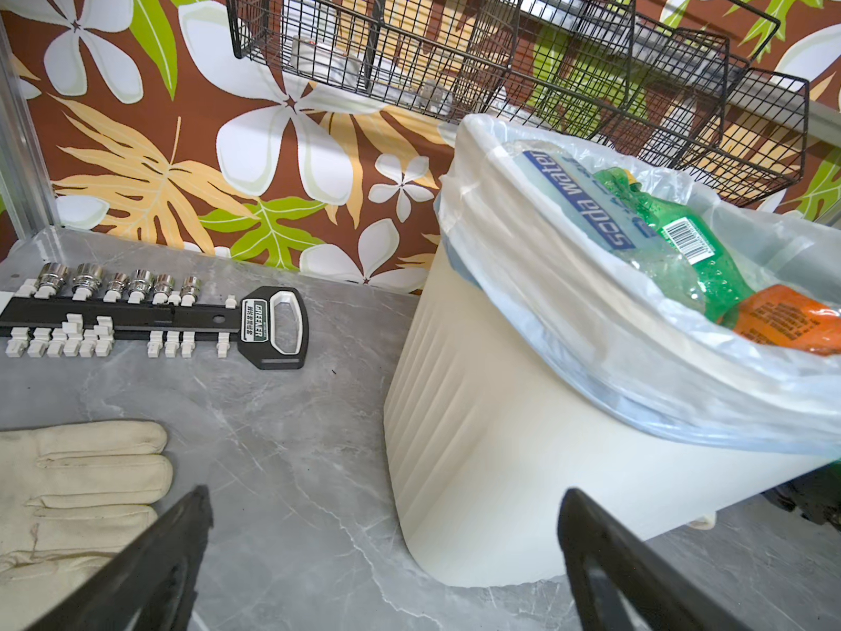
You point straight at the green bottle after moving 20.6 centimetres right and 3.1 centimetres up.
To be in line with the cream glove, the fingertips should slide 26.0 centimetres left.
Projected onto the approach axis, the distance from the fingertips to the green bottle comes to 18.6 centimetres.
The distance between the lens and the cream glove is 24.7 centimetres.
